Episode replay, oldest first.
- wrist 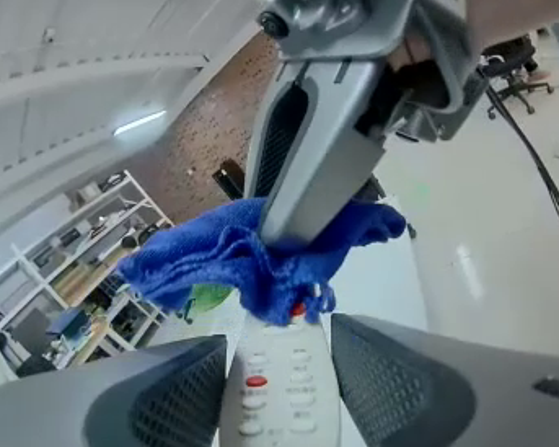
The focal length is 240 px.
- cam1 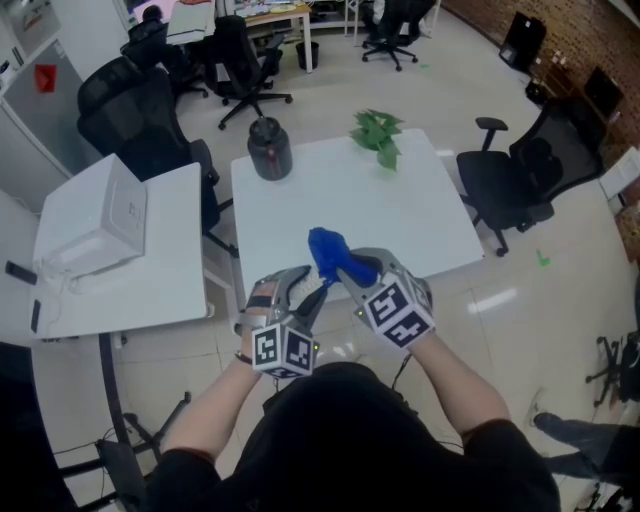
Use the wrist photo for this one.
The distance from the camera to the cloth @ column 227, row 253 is 119 mm.
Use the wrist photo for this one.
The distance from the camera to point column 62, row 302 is 2155 mm.
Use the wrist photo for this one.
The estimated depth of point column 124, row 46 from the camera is 2172 mm.
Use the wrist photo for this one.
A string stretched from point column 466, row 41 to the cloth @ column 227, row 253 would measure 147 mm.
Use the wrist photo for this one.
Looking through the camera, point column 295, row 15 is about 93 mm away.
